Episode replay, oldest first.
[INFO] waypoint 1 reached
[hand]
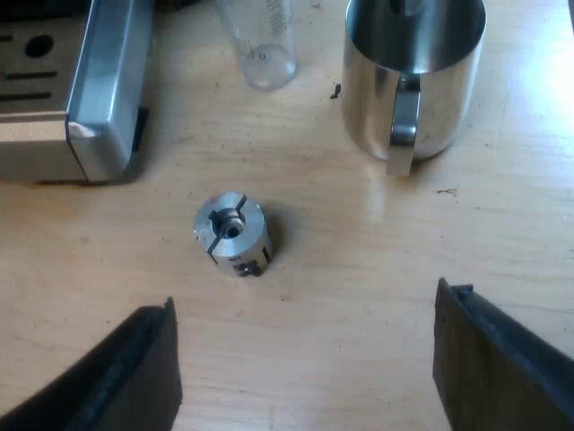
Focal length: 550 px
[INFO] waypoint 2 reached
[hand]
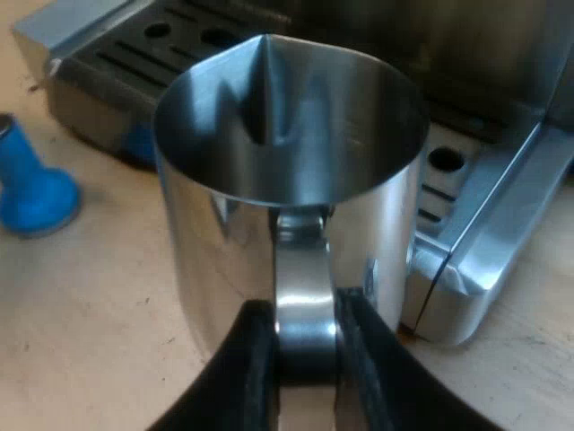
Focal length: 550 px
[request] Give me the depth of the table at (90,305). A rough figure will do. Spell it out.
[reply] three hundred eighteen millimetres
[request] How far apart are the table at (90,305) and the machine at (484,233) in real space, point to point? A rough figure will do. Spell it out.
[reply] two hundred twenty millimetres
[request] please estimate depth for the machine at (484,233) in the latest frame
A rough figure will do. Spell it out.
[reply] two hundred sixty-seven millimetres
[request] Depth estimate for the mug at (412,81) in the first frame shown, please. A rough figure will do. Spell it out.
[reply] two hundred eighty-one millimetres
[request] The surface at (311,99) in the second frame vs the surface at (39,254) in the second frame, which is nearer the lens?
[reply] the surface at (311,99) in the second frame
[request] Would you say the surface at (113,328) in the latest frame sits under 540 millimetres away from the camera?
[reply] yes
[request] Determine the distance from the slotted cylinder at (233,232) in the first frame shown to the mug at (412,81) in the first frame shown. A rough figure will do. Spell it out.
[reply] one hundred thirty millimetres
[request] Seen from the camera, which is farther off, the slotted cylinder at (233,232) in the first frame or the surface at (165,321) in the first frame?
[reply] the slotted cylinder at (233,232) in the first frame
